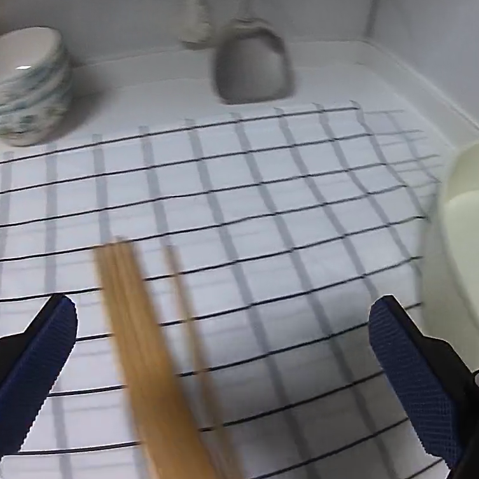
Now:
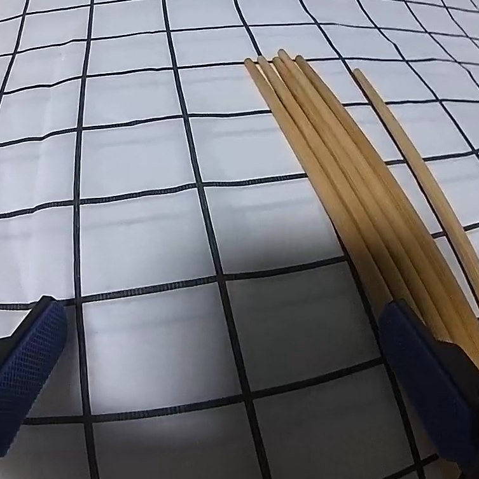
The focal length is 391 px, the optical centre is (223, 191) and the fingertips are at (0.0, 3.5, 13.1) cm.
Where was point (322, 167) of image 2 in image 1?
[123, 332]
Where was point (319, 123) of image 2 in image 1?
[125, 299]
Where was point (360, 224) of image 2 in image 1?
[138, 373]
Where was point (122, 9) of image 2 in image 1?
[25, 196]
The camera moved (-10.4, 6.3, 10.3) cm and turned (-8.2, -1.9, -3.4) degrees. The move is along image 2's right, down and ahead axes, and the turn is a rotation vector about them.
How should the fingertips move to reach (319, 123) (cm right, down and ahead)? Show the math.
Same point in image 1: (125, 299)
Lens distortion: small
Without the rotation = (125, 299) rotated by (8.2, 1.9, 3.4) degrees = (137, 235)
Parallax in x = 137 − 319 = -182 px
Pixels from centre = 137 − 223 = -86 px
Depth = (focal length × move right − pixels from centre × move ahead) / parallax = (391 × (-10.4) − (-86) × 10.3) / (-182) = (-4066.4 − (-885.8)) / (-182) = -3180.6 / (-182) = 17.5 cm
Right of the camera = (x − centre x) × depth / focal length = (319 − 223) × 17.5 / 391 = 4.3 cm
Down from the camera = (y − centre y) × depth / focal length = (123 − 191) × 17.5 / 391 = -3.0 cm
Offset = (right, down, depth) − fingertips = (4.3, -3.0, 17.5) − (0.0, 3.5, 13.1) = (4.3, -6.5, 4.4) cm
If I closed now, would that point be between the fingertips? no
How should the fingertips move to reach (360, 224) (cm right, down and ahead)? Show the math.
Same point in image 1: (138, 373)
Lens distortion: too large to triangulate
Estimated depth ≈ 13.8 cm
Right of the camera ≈ 5.1 cm
Down from the camera ≈ 1.2 cm
Offset = (right, down, depth) − fingertips = (5.1, 1.2, 13.8) − (0.0, 3.5, 13.1) = (5.1, -2.3, 0.7) cm
If I closed now, would that point be between the fingertips? no
